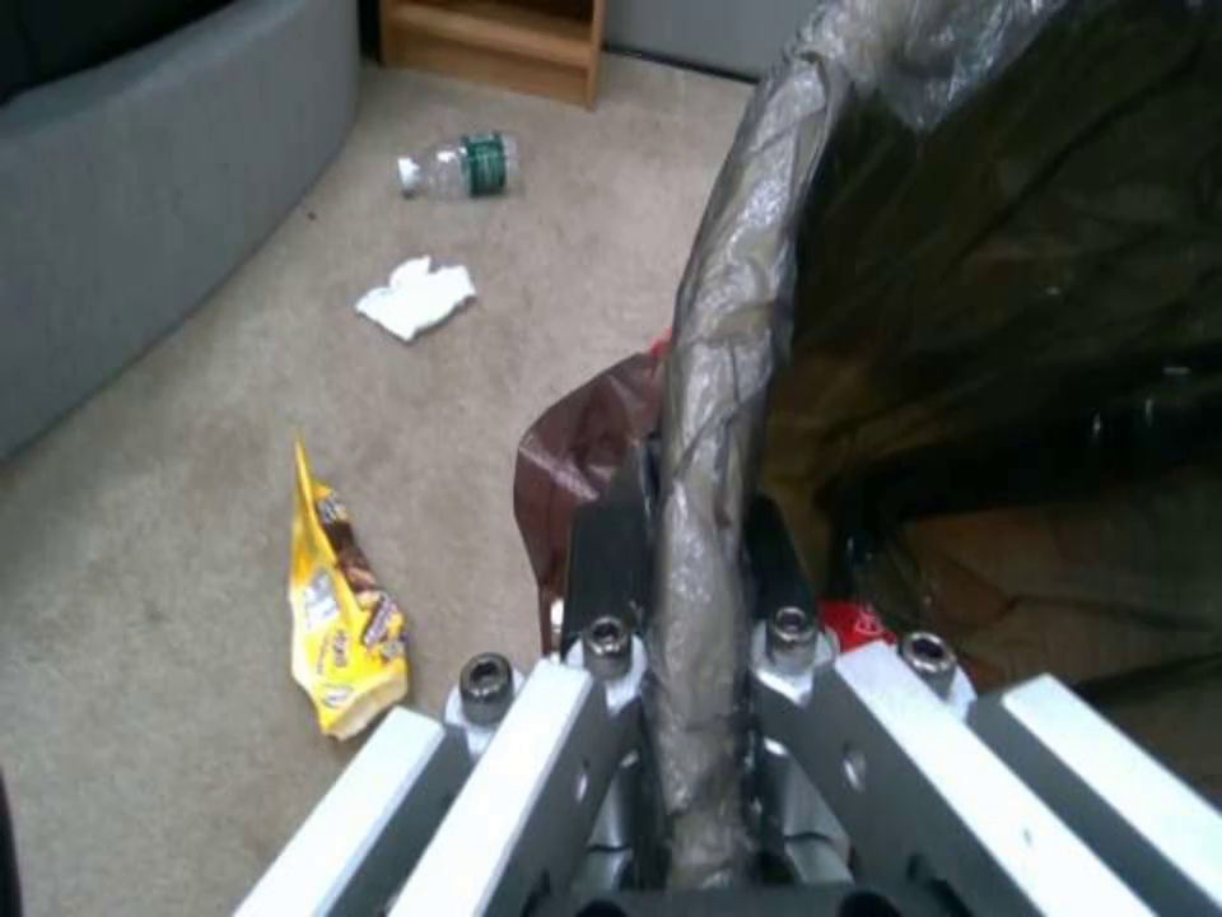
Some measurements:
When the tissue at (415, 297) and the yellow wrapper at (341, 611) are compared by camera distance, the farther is the tissue.
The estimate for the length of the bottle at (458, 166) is 17.0 cm.
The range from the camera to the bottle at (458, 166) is 89.0 cm.
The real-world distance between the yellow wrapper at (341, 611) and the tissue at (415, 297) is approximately 35.0 cm.
